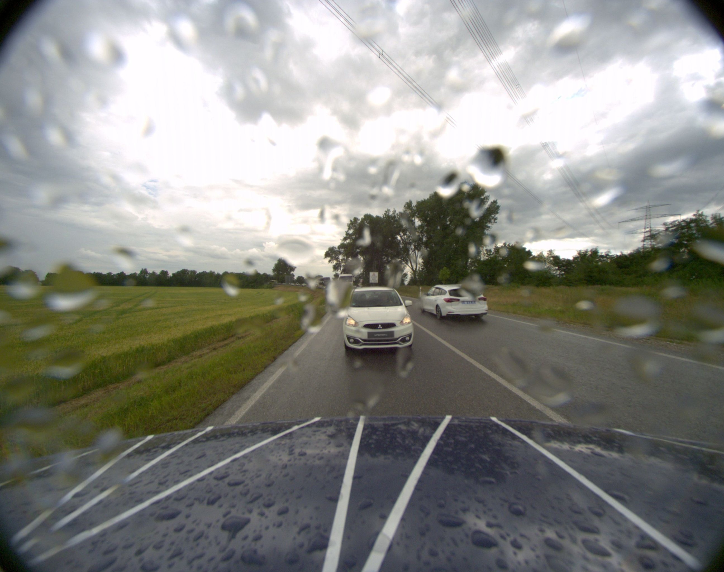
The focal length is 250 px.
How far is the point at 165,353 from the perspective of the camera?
786 centimetres

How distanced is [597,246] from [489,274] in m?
19.4

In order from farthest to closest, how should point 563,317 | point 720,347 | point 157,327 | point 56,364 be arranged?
point 157,327, point 563,317, point 56,364, point 720,347

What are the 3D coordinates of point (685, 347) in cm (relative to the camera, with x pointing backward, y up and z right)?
(-647, -148, 820)

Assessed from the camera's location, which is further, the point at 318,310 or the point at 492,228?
the point at 492,228

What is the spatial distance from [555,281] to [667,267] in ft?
40.9

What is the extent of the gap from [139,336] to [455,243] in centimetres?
7025

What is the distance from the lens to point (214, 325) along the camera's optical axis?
42.5 ft

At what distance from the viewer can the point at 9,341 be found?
9.91 m

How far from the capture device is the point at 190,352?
918 centimetres

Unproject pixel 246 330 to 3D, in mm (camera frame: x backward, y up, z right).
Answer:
(-13738, -2271, -6331)

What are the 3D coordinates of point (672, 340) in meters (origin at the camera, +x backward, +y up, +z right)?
(-6.91, -1.41, 8.39)

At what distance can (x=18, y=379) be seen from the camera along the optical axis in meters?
5.41

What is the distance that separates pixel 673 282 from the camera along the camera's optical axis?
2821cm

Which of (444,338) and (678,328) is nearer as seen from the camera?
(444,338)

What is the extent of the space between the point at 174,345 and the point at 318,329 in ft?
15.9

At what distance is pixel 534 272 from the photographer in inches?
1788

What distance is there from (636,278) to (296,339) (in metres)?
49.6

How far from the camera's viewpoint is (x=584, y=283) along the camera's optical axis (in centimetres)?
3723

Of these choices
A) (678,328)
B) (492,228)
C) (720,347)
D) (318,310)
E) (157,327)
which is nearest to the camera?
(720,347)

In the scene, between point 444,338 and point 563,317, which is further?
point 563,317

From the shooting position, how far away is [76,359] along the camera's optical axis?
7192 millimetres

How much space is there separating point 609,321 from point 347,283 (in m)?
38.2
